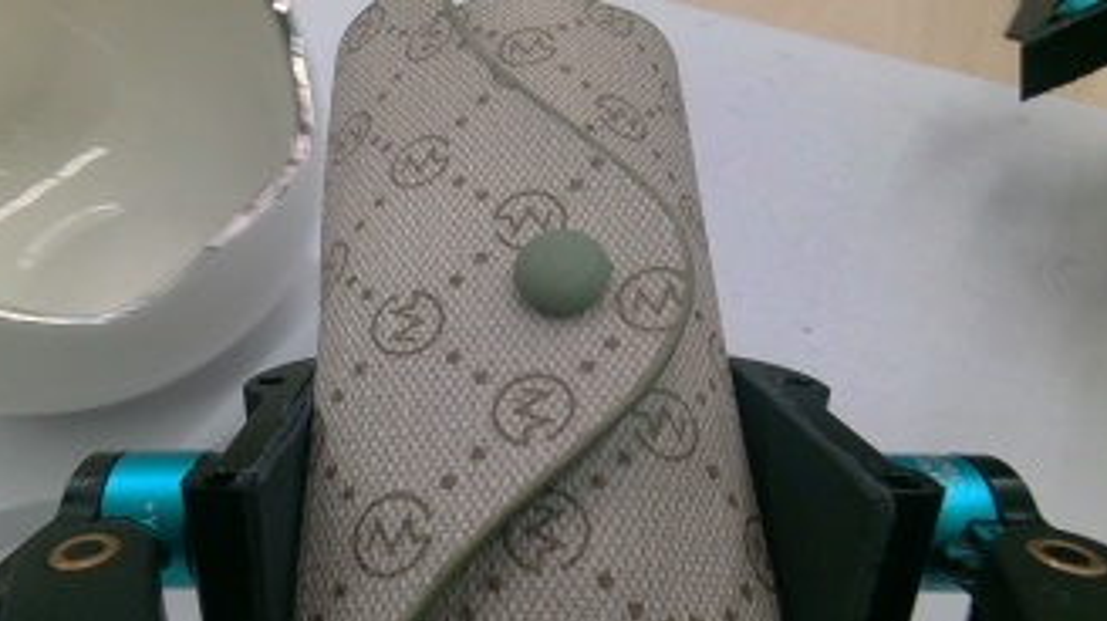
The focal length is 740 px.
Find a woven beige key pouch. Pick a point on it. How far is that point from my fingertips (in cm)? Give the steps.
Where the fingertips would meet: at (525, 453), depth: about 11.4 cm
Woven beige key pouch: at (534, 524), depth: about 7.0 cm
Ahead = object depth - fingertip depth = 7.0 - 11.4 = -4.4 cm
Right of the fingertips: about -0.3 cm
Down from the fingertips: about 0.4 cm
Straight-line distance = sqrt(ahead^2 + right^2 + down^2) = sqrt((-4.4)^2 + (-0.3)^2 + 0.4^2) = 4.4 cm
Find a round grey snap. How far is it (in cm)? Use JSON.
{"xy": [565, 264], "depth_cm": 7.3}
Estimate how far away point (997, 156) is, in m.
0.28
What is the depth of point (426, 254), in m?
0.08
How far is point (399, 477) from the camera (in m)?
0.07
